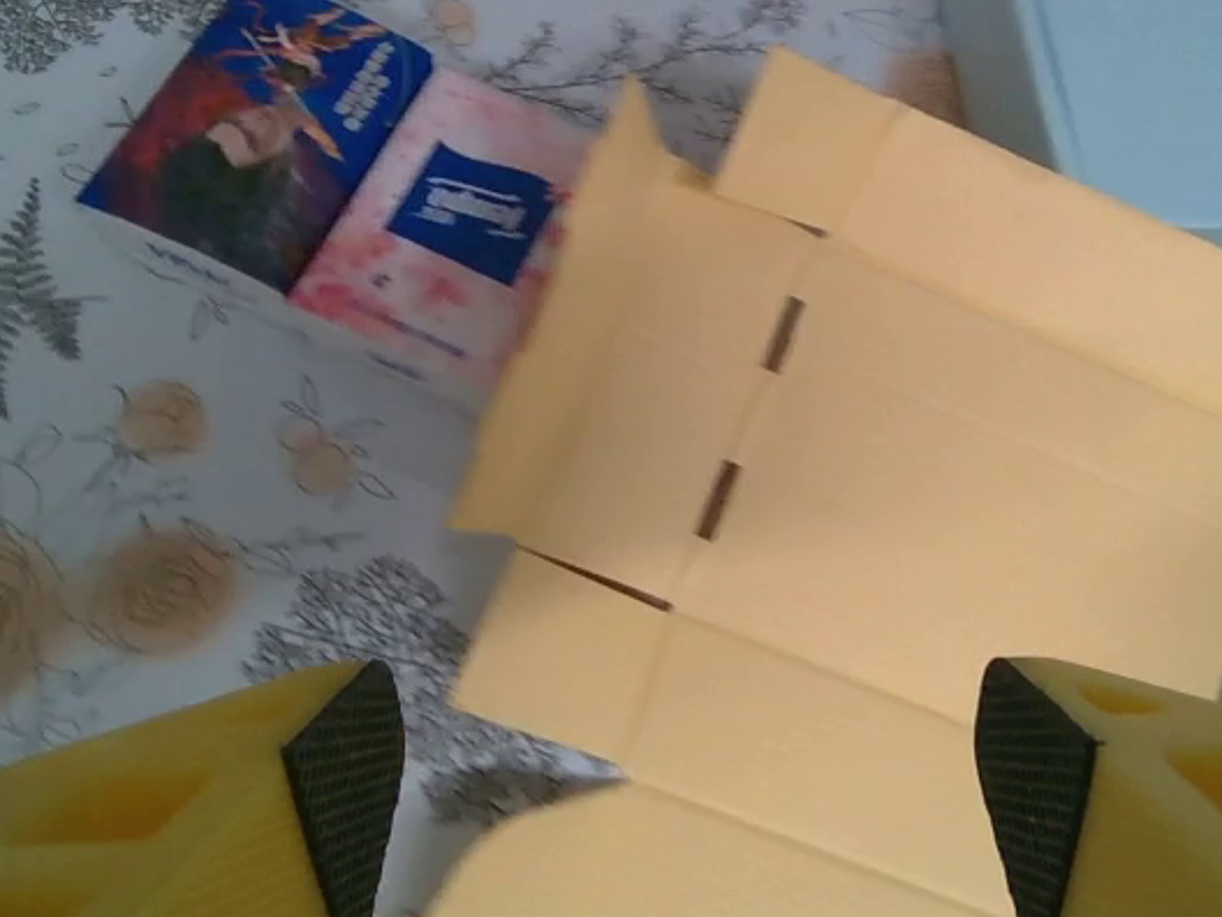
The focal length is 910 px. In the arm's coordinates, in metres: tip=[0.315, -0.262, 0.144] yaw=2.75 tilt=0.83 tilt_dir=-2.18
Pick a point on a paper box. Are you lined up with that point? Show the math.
Paper box: pixel (1211, 79)
Where the gripper would land, going straight down: (569, 703)
Offset right in the image ≈ 0.172 m
Offset up in the image ≈ 0.164 m
Image right, in the arm's axes = (cos(yaw), sin(yaw)) = (cos(2.75), sin(2.75)) = (-0.924, 0.382)
Image up, in the arm's axes = (-sin(yaw), cos(yaw)) = (-0.382, -0.924)
Move = offset right * image right + offset up * image up = 0.172 * (-0.924, 0.382) + 0.164 * (-0.382, -0.924) = (-0.222, -0.086) m
New position = tip + move = (0.315, -0.262) + (-0.222, -0.086) = (0.093, -0.348) m
Distance to move = sqrt((-0.222)^2 + (-0.086)^2) = 0.238 m
Lined up (within 0.02 m)? 0.238 >= 0.02, so no
